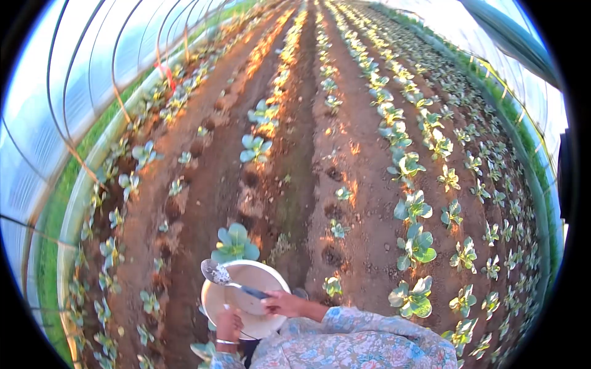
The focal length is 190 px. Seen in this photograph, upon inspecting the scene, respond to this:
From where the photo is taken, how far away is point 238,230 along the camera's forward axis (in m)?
1.211

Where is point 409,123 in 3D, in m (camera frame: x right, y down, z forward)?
(1.629, -0.685, 2.019)

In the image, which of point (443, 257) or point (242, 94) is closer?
point (443, 257)

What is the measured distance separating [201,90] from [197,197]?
1.619 metres

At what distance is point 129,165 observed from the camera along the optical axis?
66.22 inches

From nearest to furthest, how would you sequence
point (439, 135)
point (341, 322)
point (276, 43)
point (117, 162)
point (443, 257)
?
1. point (341, 322)
2. point (443, 257)
3. point (439, 135)
4. point (117, 162)
5. point (276, 43)

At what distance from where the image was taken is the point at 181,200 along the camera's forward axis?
1446 mm

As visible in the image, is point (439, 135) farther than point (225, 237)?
Yes

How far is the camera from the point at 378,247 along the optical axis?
128.6 centimetres

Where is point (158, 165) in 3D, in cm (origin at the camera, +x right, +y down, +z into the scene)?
(-134.3, -11.1, 167.6)

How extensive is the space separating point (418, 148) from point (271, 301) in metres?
2.204

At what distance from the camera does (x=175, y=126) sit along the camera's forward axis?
1928 mm

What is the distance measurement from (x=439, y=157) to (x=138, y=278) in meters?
3.096

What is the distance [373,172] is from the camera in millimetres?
1637

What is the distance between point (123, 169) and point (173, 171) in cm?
78.1

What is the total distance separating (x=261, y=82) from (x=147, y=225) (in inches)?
84.24

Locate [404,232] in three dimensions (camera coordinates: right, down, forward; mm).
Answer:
(980, 465, 1272)

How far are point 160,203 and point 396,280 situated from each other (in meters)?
2.182

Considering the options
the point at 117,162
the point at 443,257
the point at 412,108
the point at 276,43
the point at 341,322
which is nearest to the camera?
the point at 341,322

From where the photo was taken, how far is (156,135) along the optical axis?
1825 mm

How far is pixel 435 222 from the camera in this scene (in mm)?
1283

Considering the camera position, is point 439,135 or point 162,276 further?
point 439,135

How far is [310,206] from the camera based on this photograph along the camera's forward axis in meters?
1.505
